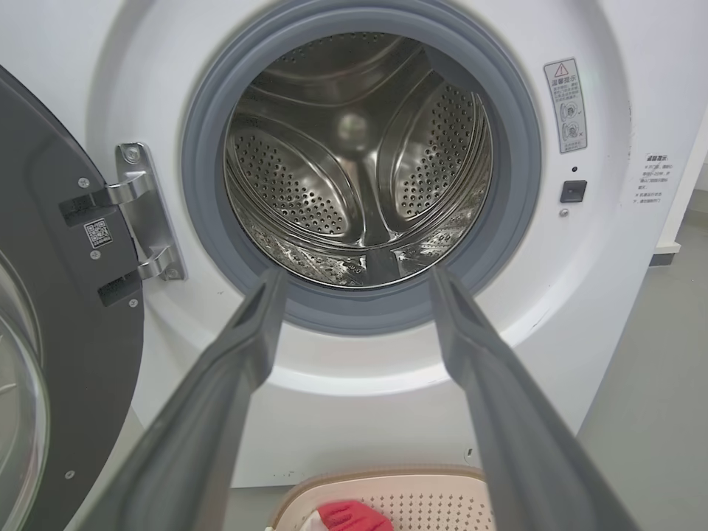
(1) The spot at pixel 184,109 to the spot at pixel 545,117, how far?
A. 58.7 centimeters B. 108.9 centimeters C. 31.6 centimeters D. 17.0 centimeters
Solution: C
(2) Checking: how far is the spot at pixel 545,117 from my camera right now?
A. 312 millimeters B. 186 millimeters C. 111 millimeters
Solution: A
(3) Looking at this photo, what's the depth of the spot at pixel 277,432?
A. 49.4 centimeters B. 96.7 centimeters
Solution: A
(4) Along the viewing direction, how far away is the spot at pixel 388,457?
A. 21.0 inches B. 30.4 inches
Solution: A
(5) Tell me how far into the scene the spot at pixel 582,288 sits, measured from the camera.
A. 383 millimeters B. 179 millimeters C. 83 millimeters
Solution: A
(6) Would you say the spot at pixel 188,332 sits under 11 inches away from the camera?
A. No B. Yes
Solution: A
